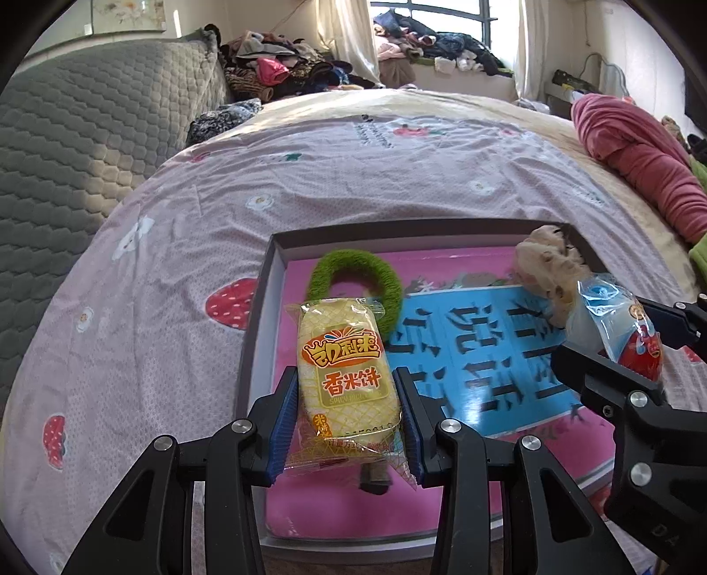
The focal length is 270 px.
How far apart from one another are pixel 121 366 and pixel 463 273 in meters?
0.32

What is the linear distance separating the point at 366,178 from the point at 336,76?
1.51m

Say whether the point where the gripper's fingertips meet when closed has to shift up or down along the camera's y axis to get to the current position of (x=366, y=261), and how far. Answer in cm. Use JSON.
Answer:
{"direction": "up", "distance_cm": 6.6}

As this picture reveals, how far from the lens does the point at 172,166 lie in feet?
1.54

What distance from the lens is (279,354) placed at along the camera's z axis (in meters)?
0.18

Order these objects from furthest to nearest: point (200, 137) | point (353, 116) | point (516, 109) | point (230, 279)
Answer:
point (516, 109) → point (200, 137) → point (353, 116) → point (230, 279)

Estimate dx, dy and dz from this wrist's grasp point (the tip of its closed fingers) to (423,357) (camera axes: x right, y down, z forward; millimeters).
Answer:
(49, 1, 43)

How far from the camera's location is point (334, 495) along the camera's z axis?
0.407ft

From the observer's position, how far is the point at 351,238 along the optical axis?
0.23 meters

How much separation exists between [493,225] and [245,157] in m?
0.42

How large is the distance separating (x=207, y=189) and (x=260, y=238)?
198mm

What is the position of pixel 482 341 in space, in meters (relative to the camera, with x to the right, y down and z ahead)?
(0.094, 0.027, 0.175)

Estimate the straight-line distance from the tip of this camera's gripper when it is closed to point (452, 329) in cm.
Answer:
9.2

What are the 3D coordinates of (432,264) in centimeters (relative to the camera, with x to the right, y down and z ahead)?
(7.1, -3.3, 22.2)

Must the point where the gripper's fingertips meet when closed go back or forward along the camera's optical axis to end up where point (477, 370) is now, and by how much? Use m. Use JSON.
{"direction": "forward", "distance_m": 0.032}

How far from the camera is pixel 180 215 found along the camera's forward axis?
1.051 ft

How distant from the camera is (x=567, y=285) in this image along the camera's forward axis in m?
0.14

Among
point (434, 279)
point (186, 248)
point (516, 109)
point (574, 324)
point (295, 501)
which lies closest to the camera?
point (574, 324)

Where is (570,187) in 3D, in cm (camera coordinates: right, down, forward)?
(36.6, -19.1, 30.9)

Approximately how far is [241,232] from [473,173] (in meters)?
0.31

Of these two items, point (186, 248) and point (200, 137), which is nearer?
point (186, 248)

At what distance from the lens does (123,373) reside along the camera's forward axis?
0.17 metres

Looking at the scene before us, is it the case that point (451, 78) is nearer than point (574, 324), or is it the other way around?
point (574, 324)

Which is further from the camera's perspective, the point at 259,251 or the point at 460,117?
the point at 460,117

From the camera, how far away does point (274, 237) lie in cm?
22.1

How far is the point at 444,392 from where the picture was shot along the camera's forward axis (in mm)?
156

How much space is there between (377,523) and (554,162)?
61.7cm
